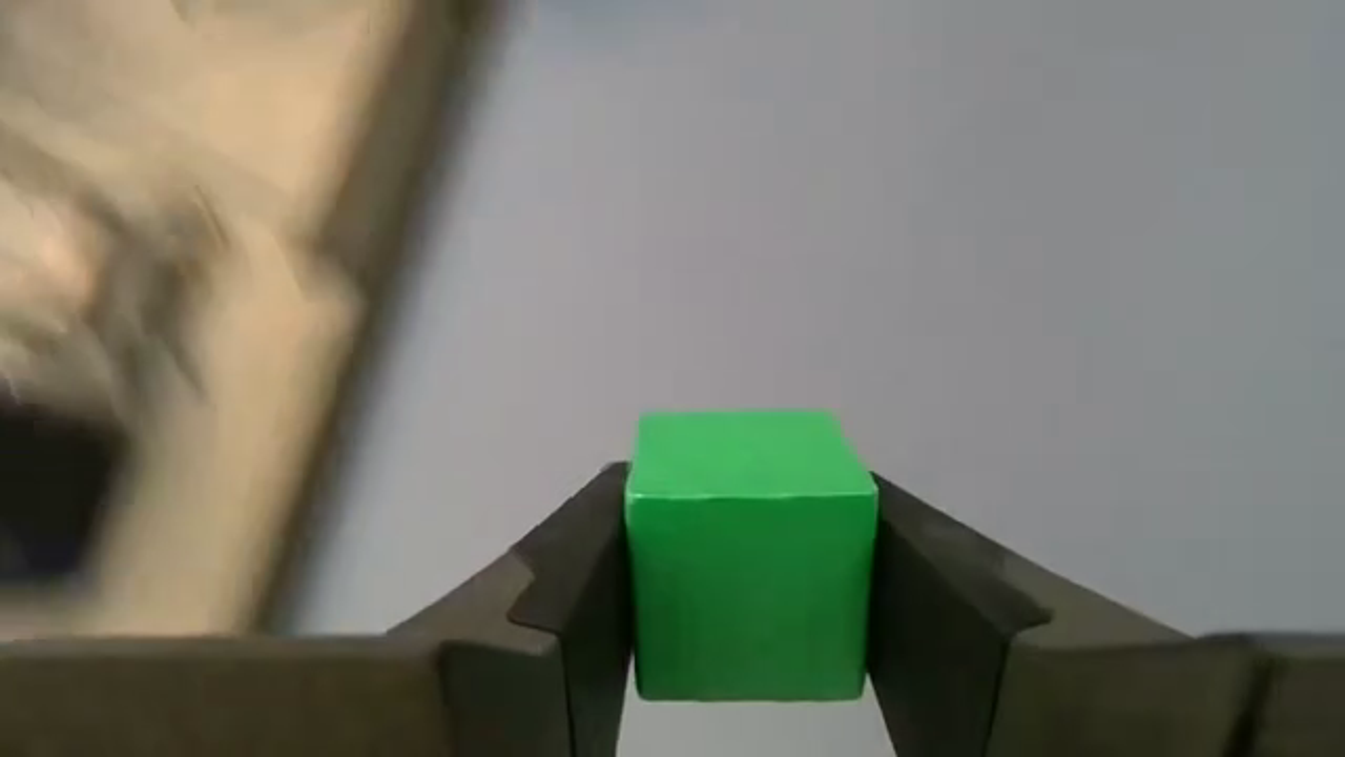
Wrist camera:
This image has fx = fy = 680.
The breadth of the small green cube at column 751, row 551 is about 3 cm.
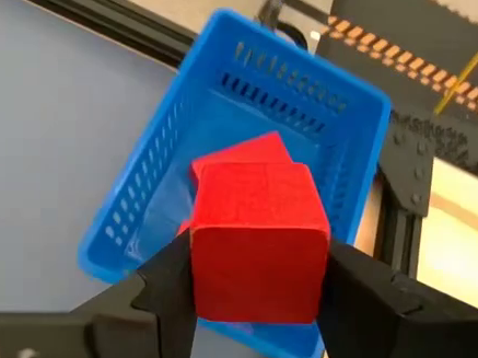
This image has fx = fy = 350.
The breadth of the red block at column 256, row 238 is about 3 cm.
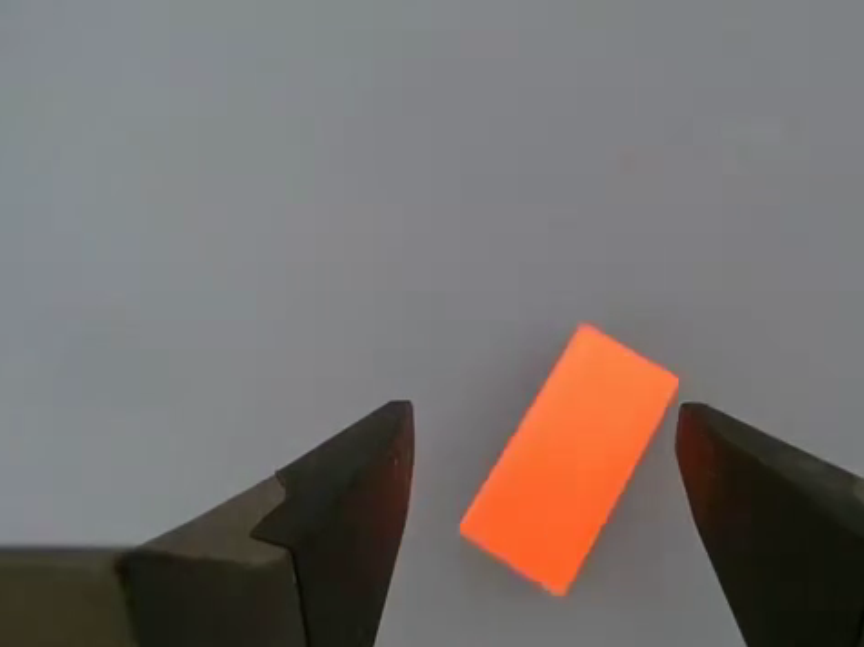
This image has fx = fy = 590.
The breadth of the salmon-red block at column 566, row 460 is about 3 cm.
